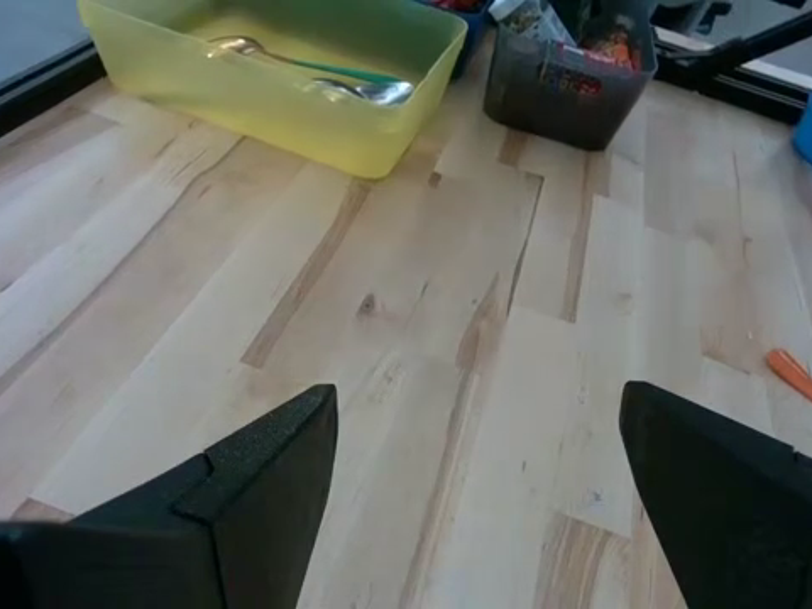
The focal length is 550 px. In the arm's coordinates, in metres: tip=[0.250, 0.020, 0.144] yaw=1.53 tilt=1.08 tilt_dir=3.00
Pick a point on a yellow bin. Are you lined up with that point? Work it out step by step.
Yellow bin: pixel (256, 95)
Going straight down, the gripper lands at: (385, 604)
Gap right in the image ≈ -0.115 m
Gap up in the image ≈ 0.311 m
Image right, in the arm's axes = (cos(yaw), sin(yaw)) = (cos(1.53), sin(1.53)) = (0.041, 0.999)
Image up, in the arm's axes = (-sin(yaw), cos(yaw)) = (-0.999, 0.041)
Move = gap right * image right + gap up * image up = -0.115 * (0.041, 0.999) + 0.311 * (-0.999, 0.041) = (-0.315, -0.102) m
Target = tip + move = (0.250, 0.020) + (-0.315, -0.102) = (-0.065, -0.082) m
Length of the move = sqrt((-0.315)^2 + (-0.102)^2) = 0.331 m
Lined up (within 0.02 m)? 0.331 >= 0.02, so no
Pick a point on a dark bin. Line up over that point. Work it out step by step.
Dark bin: pixel (560, 95)
Going straight down, the gripper lands at: (385, 604)
Gap right in the image ≈ 0.123 m
Gap up in the image ≈ 0.390 m
Image right, in the arm's axes = (cos(yaw), sin(yaw)) = (cos(1.53), sin(1.53)) = (0.041, 0.999)
Image up, in the arm's axes = (-sin(yaw), cos(yaw)) = (-0.999, 0.041)
Move = gap right * image right + gap up * image up = 0.123 * (0.041, 0.999) + 0.390 * (-0.999, 0.041) = (-0.385, 0.139) m
Target = tip + move = (0.250, 0.020) + (-0.385, 0.139) = (-0.135, 0.159) m
Length of the move = sqrt((-0.385)^2 + 0.139^2) = 0.409 m
Lined up already (within 0.02 m)? 0.409 >= 0.02, so no
